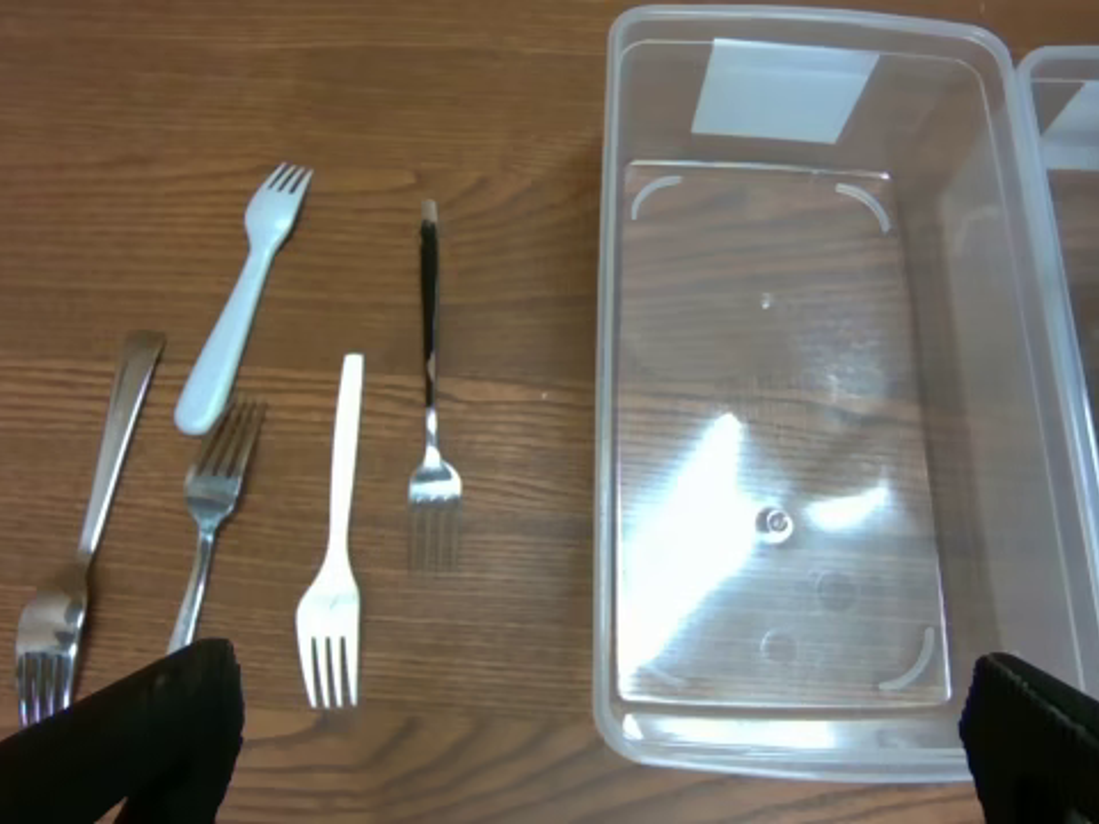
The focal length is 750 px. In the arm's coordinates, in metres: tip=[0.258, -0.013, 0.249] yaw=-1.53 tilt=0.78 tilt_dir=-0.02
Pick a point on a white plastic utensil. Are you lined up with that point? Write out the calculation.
White plastic utensil: pixel (275, 202)
Spot straight below the gripper: (567, 667)
Offset right in the image ~ -0.164 m
Offset up in the image ~ 0.234 m
Image right, in the arm's axes = (cos(yaw), sin(yaw)) = (cos(-1.53), sin(-1.53)) = (0.041, -0.999)
Image up, in the arm's axes = (-sin(yaw), cos(yaw)) = (0.999, 0.041)
Move = offset right * image right + offset up * image up = -0.164 * (0.041, -0.999) + 0.234 * (0.999, 0.041) = (0.227, 0.173) m
Target = tip + move = (0.258, -0.013) + (0.227, 0.173) = (0.485, 0.160) m
Distance to move = sqrt(0.227**2 + 0.173**2) = 0.285 m
Lined up (within 0.02 m)? 0.285 >= 0.02, so no
